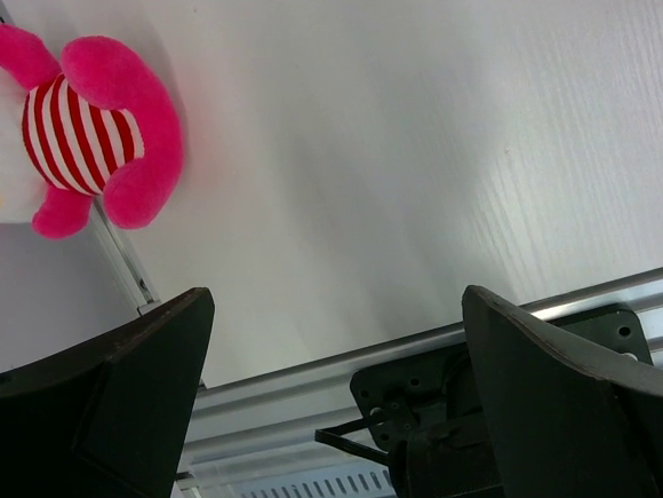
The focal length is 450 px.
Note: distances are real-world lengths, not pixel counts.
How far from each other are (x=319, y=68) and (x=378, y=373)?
220 millimetres

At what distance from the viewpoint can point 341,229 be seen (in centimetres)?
31.2

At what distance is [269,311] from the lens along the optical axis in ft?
1.141

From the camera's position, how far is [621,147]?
25.5 centimetres

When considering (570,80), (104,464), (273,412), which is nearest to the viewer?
(104,464)

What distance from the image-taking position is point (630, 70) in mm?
242

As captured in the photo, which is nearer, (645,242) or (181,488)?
(645,242)

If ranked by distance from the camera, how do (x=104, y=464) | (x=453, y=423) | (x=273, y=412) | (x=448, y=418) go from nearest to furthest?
(x=104, y=464) → (x=453, y=423) → (x=448, y=418) → (x=273, y=412)

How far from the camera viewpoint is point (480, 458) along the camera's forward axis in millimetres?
200

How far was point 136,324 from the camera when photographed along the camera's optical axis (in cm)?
10.8

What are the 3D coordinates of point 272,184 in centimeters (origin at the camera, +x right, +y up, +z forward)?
(-4.1, 4.5, 31.4)

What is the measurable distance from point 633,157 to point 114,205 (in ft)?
1.001

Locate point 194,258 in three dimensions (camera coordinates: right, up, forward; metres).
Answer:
(-0.107, -0.007, 0.348)

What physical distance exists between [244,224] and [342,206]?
76mm

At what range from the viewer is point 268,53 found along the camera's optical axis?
0.285 meters

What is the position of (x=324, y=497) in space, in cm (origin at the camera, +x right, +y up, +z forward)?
(-0.7, -21.6, 39.1)

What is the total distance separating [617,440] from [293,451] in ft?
1.167

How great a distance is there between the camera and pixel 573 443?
0.079 meters

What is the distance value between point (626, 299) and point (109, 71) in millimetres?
338

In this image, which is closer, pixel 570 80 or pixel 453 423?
pixel 453 423

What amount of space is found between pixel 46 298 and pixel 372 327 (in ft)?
0.884

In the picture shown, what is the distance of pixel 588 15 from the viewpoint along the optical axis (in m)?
0.239

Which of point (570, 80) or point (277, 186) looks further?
point (277, 186)
